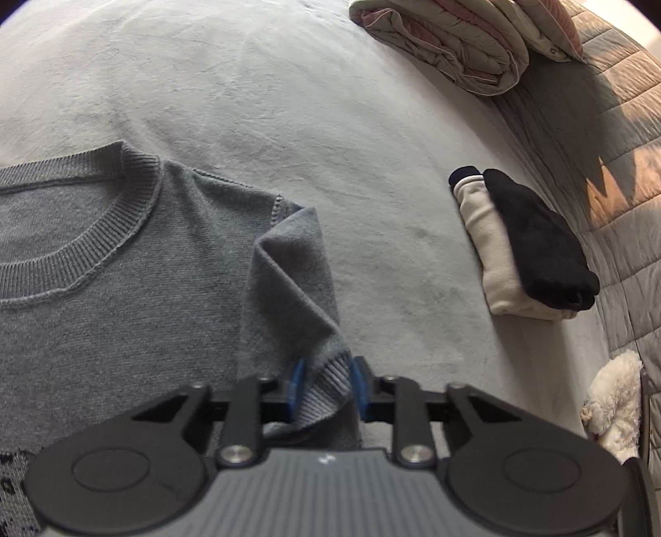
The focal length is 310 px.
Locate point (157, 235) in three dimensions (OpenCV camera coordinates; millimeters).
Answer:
(-95, -32, 154)

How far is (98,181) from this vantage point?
0.480 ft

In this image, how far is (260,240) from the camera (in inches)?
6.63

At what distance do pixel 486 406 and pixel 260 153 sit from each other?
0.221m

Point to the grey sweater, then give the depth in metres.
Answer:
[124, 264], 0.139 metres

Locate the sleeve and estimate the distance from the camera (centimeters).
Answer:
(289, 281), 15.4 centimeters

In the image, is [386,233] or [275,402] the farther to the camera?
[386,233]

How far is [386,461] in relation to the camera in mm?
60

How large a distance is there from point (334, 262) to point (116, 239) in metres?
0.139

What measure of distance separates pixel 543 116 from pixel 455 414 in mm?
937

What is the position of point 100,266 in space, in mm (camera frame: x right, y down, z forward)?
(-119, -13, 132)

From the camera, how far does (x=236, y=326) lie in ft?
0.514

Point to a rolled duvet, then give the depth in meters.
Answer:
[446, 41], 0.543 meters

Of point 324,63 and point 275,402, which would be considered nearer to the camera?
point 275,402

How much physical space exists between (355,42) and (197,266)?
1.763 ft

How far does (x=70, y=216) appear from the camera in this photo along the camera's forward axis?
0.130 metres

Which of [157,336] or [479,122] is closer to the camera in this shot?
[157,336]

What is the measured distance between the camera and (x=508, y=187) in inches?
10.75

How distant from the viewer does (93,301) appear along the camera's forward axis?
0.124 meters

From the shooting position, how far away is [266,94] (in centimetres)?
25.1

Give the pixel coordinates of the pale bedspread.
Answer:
[289, 103]
